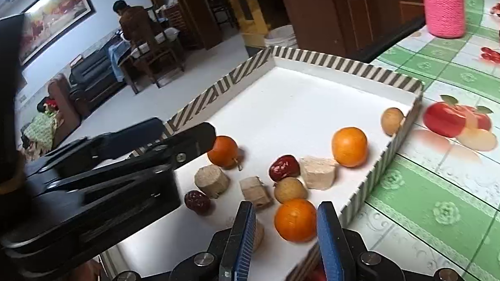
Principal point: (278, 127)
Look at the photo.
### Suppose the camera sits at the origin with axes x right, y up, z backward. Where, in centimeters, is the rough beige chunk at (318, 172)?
[2.9, -2.2, -20.7]

